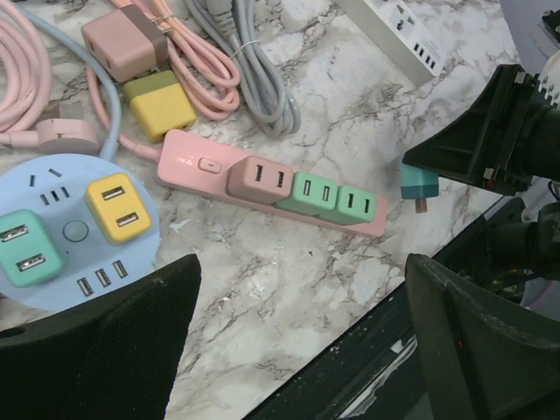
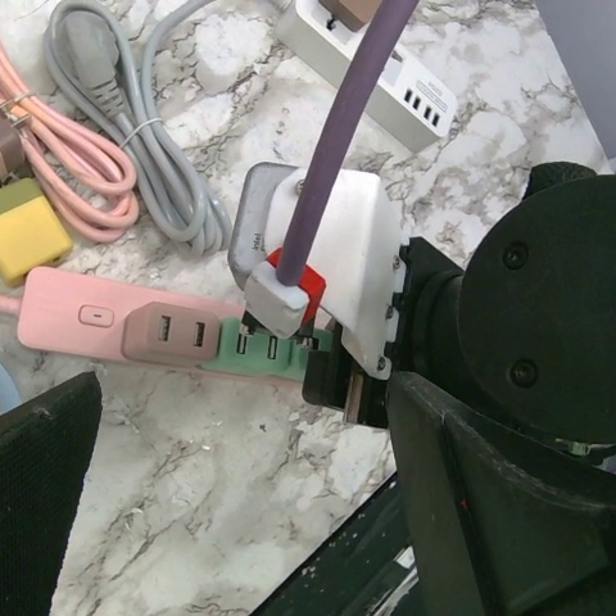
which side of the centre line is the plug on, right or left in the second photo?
left

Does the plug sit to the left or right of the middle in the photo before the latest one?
left

